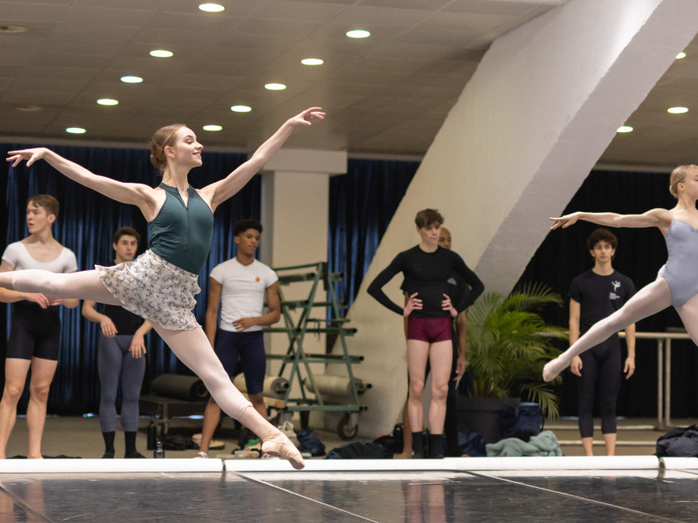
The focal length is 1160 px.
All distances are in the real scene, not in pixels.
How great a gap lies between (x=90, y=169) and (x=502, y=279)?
6.68 m

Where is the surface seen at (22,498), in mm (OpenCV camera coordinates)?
(-1191, 867, 4235)

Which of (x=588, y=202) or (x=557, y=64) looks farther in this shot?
(x=588, y=202)

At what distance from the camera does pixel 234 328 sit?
737 centimetres

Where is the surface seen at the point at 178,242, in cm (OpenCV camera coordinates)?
(-61, -7, 415)

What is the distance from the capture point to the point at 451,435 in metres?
7.69

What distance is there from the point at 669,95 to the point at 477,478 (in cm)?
590

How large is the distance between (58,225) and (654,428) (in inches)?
278

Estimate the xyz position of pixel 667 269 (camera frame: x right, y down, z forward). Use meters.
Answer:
(1.45, 0.04, 5.25)

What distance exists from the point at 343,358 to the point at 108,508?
18.8 ft

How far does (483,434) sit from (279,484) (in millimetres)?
3787

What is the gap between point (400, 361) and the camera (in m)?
9.53

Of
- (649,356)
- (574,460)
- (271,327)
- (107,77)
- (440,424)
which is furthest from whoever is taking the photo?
(649,356)

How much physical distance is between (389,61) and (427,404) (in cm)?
272

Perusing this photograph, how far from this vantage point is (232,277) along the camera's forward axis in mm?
7533

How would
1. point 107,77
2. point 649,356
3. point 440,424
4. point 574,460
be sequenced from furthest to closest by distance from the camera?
point 649,356 → point 107,77 → point 440,424 → point 574,460

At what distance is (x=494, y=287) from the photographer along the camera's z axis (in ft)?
28.9

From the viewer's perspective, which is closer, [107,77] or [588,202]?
[107,77]

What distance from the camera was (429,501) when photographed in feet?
14.5

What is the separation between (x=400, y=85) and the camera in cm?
994

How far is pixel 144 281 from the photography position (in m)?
4.13

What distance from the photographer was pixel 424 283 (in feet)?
23.7

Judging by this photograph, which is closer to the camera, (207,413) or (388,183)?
(207,413)
